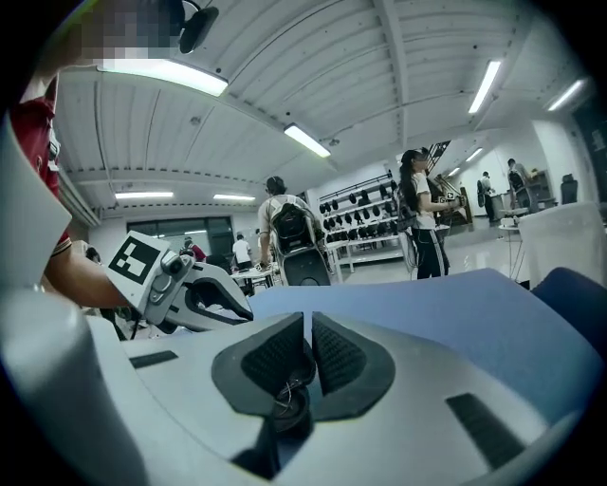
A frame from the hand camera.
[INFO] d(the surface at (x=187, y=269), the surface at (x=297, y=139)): 8 ft
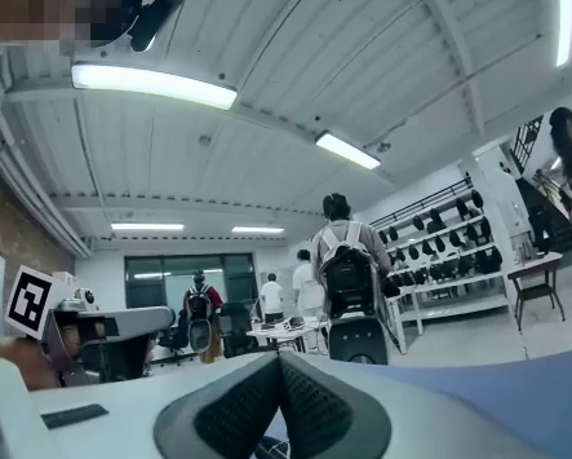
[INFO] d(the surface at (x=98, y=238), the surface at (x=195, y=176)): 10 ft
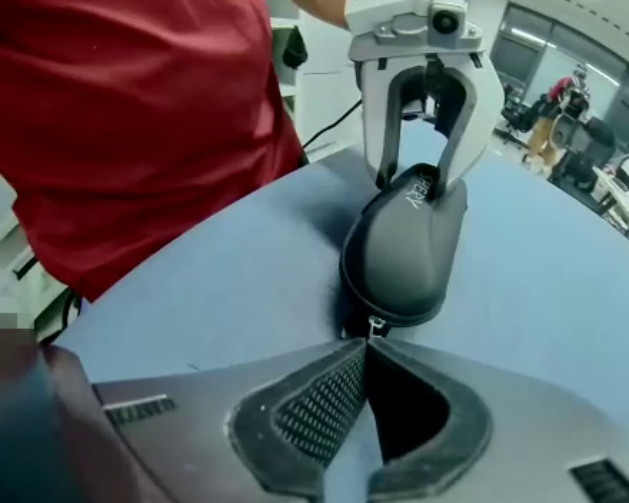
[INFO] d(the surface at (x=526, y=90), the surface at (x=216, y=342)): 18 ft
